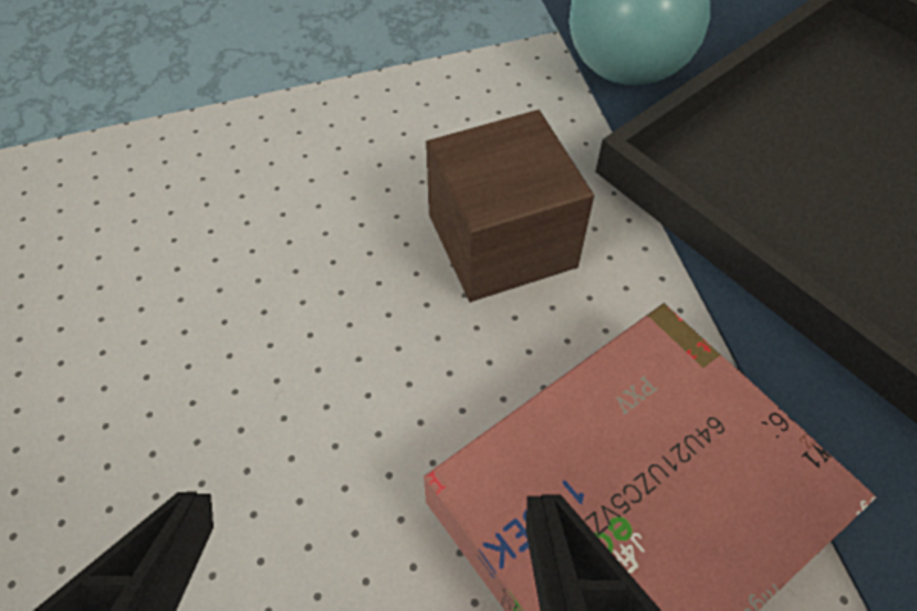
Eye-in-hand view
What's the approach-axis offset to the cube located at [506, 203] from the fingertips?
Roughly 14.4 centimeters.

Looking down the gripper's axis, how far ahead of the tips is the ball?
Roughly 21.2 centimeters.

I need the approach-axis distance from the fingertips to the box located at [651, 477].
Roughly 8.8 centimeters.

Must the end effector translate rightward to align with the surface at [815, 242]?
Yep.

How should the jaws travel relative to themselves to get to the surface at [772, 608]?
Right 10.5 centimeters; down 8.6 centimeters; forward 8.2 centimeters.

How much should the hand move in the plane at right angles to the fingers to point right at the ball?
Right 8.9 centimeters; up 7.8 centimeters.

